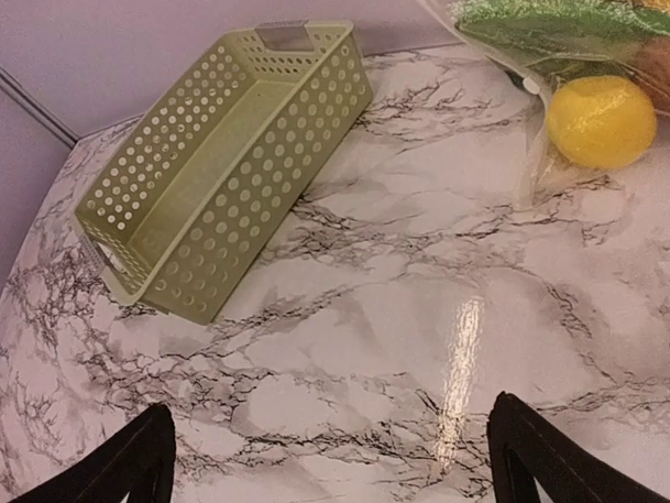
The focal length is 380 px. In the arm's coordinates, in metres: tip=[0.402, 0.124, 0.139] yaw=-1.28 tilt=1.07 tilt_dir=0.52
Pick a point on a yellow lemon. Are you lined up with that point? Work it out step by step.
Yellow lemon: pixel (602, 120)
Where the gripper would land, going straight down: (417, 435)
Offset right in the image: about 0.156 m
Offset up in the image: about 0.153 m
Image right, in the arm's axes = (cos(yaw), sin(yaw)) = (cos(-1.28), sin(-1.28)) = (0.287, -0.958)
Image up, in the arm's axes = (-sin(yaw), cos(yaw)) = (0.958, 0.287)
Move = offset right * image right + offset up * image up = 0.156 * (0.287, -0.958) + 0.153 * (0.958, 0.287) = (0.191, -0.106) m
Target = tip + move = (0.402, 0.124) + (0.191, -0.106) = (0.593, 0.018) m
Distance to move = sqrt(0.191^2 + (-0.106)^2) = 0.218 m
Lined up (within 0.02 m)? 0.218 >= 0.02, so no
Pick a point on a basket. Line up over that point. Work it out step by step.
Basket: pixel (252, 145)
Where the gripper would land, going straight down: (417, 435)
Offset right in the image: about -0.076 m
Offset up in the image: about 0.188 m
Image right, in the arm's axes = (cos(yaw), sin(yaw)) = (cos(-1.28), sin(-1.28)) = (0.287, -0.958)
Image up, in the arm's axes = (-sin(yaw), cos(yaw)) = (0.958, 0.287)
Move = offset right * image right + offset up * image up = -0.076 * (0.287, -0.958) + 0.188 * (0.958, 0.287) = (0.158, 0.127) m
Target = tip + move = (0.402, 0.124) + (0.158, 0.127) = (0.560, 0.251) m
Distance to move = sqrt(0.158^2 + 0.127^2) = 0.203 m
Lined up before moving (within 0.02 m)? 0.203 >= 0.02, so no
